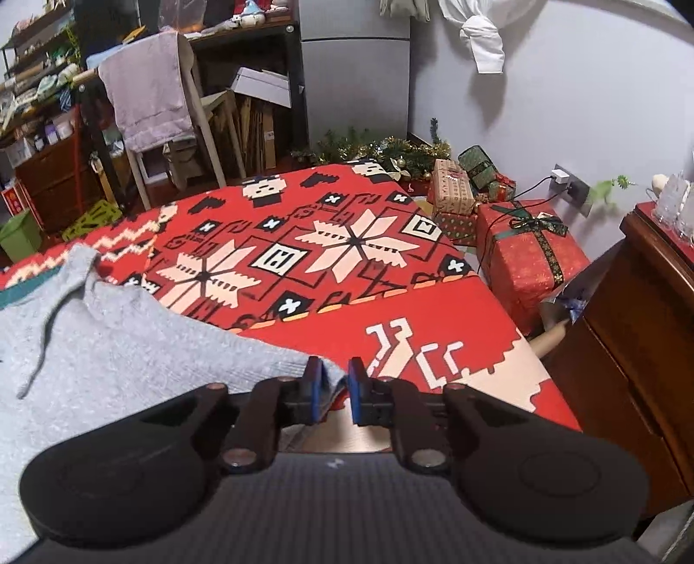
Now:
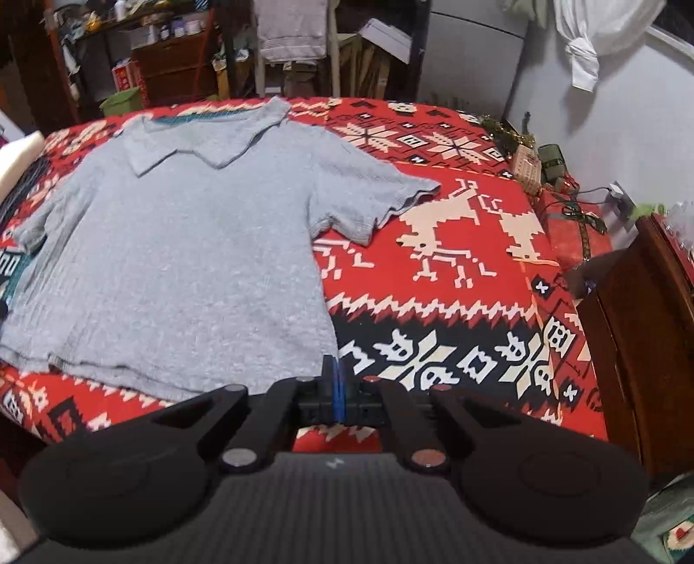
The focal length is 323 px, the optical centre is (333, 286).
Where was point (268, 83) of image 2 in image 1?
[152, 170]
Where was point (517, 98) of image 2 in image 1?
[418, 107]
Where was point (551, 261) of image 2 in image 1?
hidden
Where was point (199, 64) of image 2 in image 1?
[77, 170]
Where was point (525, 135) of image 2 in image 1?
[437, 144]
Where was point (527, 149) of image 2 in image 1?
[446, 163]
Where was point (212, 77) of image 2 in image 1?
[95, 180]
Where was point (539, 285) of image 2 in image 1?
hidden
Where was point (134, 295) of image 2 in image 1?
out of view
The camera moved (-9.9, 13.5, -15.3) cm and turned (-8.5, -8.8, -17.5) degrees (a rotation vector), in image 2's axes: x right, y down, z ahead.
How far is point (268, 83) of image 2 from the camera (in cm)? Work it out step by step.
In image 1: (152, 170)
Lens distortion: too large to triangulate
Depth: about 166.3 cm
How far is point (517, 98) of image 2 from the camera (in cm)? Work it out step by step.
In image 1: (418, 107)
Lens distortion: too large to triangulate
Depth: about 130.9 cm
